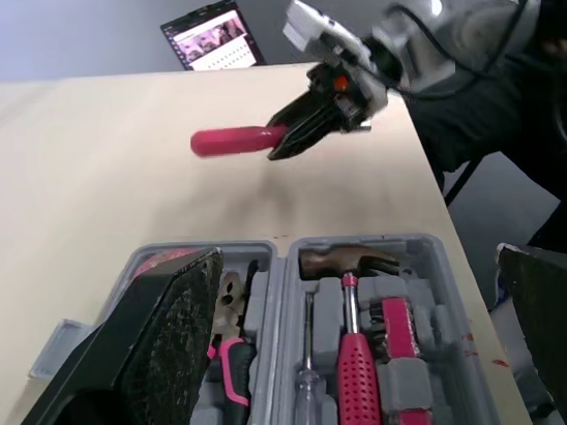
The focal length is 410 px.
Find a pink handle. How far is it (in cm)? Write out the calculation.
Pixel: (252, 139)
Edges: (190, 144), (282, 136)
Size in the image = sqrt((282 - 190)**2 + (144 - 136)**2) = 92 px
Actual size ~ 7.8 cm
Depth = focal length * actual size / size in the image = 410 * 7.8 / 92 = 34.8 cm
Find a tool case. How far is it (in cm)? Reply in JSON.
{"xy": [443, 384], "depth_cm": 24.0}
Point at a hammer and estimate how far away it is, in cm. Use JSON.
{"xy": [345, 261], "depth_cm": 30.2}
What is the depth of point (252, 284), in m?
0.290
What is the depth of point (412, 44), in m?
0.326
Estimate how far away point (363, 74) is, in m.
0.315
